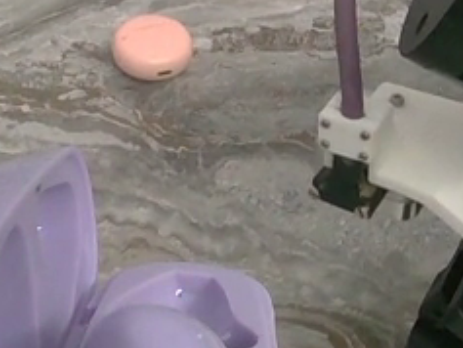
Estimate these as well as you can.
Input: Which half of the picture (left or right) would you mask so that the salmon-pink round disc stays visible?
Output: right
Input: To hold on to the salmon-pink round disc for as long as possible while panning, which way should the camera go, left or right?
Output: left
